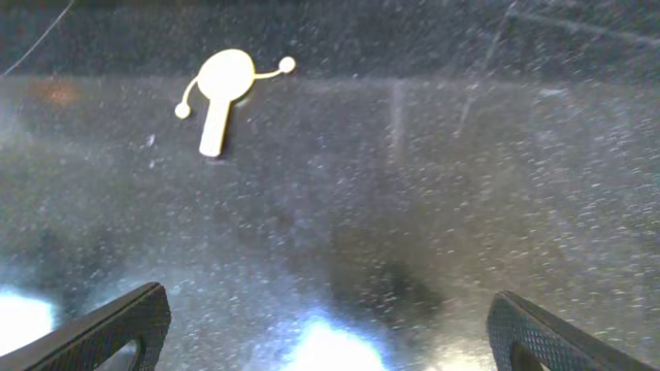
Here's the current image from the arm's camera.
Operator: distance from camera to the rattle drum seen at <220, 96> in centimeters? Leave out the unit.
Robot: 29.4
Operator: ok so the surface at <278, 182> and the surface at <505, 345>, which one is further away from the camera in this shot
Robot: surface at <278, 182>
Operator: Distance between the surface at <575, 69> and the rattle drum seen at <220, 96> please
Answer in centimeters. Leave out the unit.
Robot: 28.5
Operator: For the log: distance between the surface at <265, 227> and the surface at <378, 272> in centimeters? Leave out the unit.
Robot: 9.4
Operator: How far is the surface at <420, 227> from the surface at <278, 182> in centimeters? Leave out the unit.
Robot: 11.5
Operator: Next, the distance between the surface at <505, 345> and the surface at <567, 216>. Answer in centimeters. Leave out the unit.
Robot: 18.6
Operator: what is distance of the surface at <378, 272> to the camera
Answer in centimeters. Leave out the unit.
Robot: 24.3
